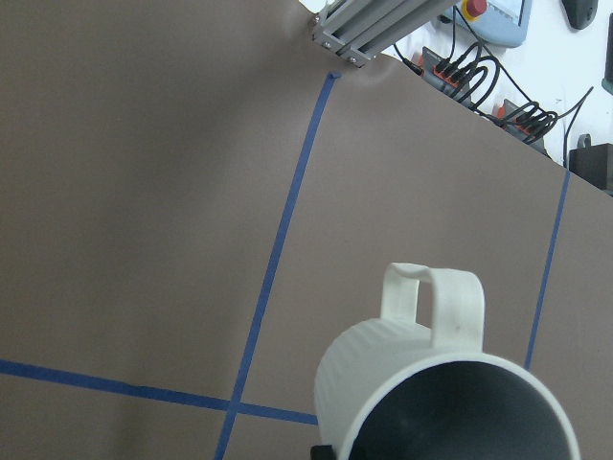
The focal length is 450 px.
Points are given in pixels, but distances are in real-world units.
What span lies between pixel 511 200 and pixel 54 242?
21.02 inches

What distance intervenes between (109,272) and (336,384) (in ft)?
0.885

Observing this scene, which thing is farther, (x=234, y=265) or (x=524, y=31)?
(x=524, y=31)

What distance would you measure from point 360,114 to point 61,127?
292 millimetres

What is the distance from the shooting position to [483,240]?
1.869ft

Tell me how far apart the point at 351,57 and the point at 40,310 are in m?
0.376

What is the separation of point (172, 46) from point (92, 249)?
19.4cm

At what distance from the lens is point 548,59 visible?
2.596ft

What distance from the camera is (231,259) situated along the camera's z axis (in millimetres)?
424

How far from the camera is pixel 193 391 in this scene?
40.6 centimetres

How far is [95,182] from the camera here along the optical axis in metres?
0.373

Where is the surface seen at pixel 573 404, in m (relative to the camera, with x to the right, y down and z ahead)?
(0.388, 0.251, 0.646)

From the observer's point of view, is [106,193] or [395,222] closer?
[106,193]

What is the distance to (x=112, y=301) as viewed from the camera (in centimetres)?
37.8

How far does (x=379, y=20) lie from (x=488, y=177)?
0.268 m

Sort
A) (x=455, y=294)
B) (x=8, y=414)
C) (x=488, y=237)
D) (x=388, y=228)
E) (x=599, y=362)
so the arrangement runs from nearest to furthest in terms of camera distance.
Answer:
(x=455, y=294), (x=8, y=414), (x=388, y=228), (x=488, y=237), (x=599, y=362)

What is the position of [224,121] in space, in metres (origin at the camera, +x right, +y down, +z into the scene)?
(-0.078, -0.106, 0.423)

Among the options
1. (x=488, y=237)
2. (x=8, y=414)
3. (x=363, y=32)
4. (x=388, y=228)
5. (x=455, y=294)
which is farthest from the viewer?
(x=488, y=237)

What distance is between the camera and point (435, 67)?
634mm

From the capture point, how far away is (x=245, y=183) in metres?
0.431

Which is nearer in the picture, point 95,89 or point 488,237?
point 95,89

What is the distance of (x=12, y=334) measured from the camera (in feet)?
1.135

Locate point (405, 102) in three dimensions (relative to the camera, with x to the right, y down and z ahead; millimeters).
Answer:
(114, -151, 516)
